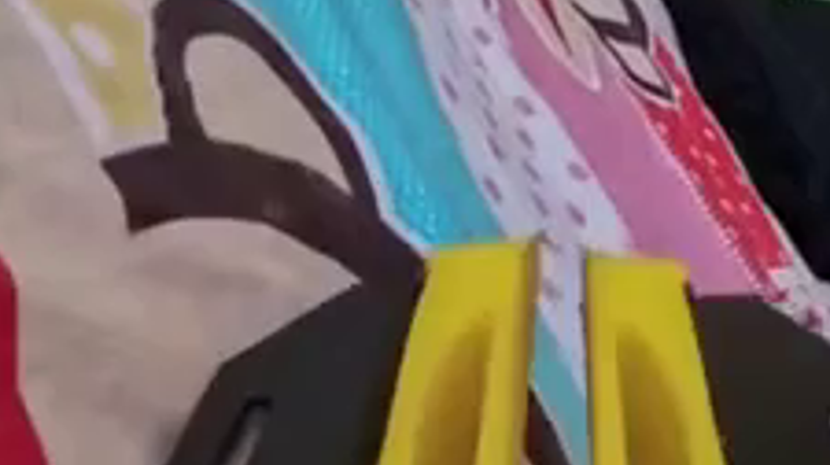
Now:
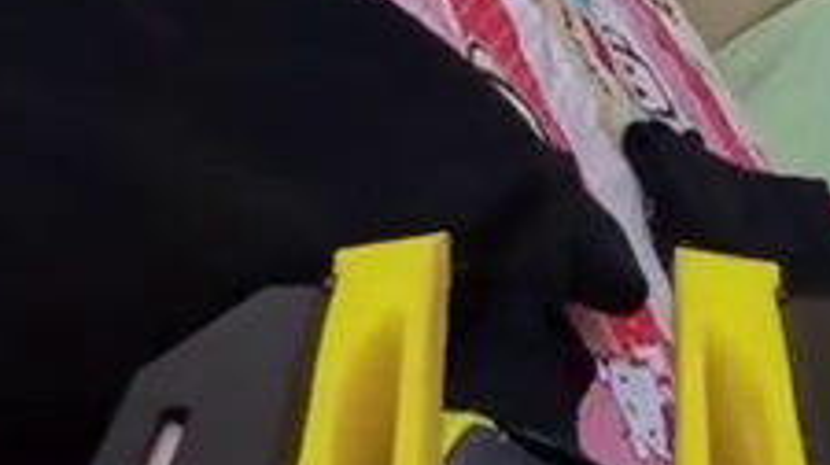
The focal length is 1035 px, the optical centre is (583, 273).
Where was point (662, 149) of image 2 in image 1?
out of view
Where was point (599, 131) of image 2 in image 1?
out of view
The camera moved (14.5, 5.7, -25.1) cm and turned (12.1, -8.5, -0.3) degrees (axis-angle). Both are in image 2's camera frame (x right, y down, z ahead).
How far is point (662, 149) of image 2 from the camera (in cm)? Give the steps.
Same point in image 1: out of view, so can't triangulate
Depth ≈ 118.2 cm
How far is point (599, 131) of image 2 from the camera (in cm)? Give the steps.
Same point in image 1: out of view, so can't triangulate
Depth ≈ 113.5 cm
